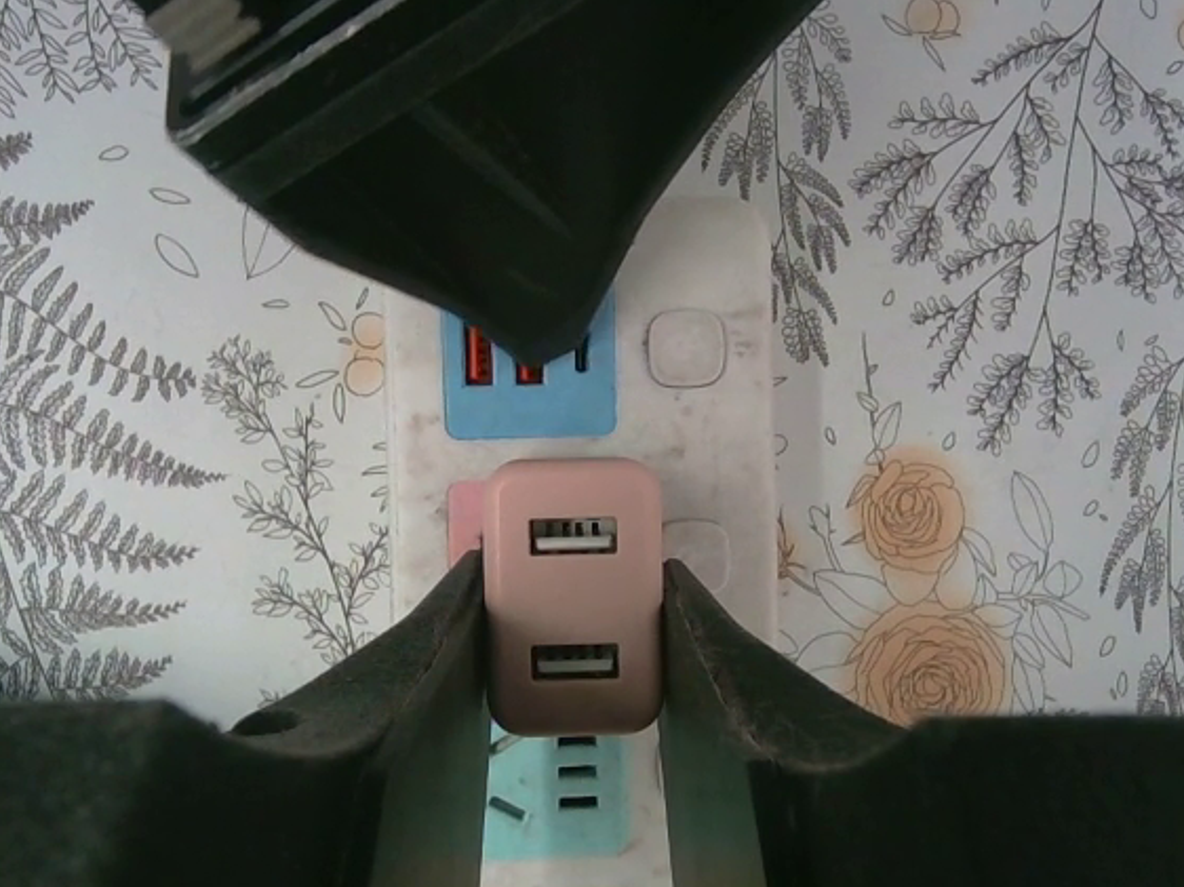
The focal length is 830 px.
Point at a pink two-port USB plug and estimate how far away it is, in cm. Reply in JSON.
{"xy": [574, 504], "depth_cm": 11.8}
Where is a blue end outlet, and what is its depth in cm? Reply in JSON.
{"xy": [525, 399], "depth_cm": 16.3}
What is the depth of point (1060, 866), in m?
0.031
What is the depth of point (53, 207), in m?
0.185
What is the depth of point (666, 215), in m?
0.165
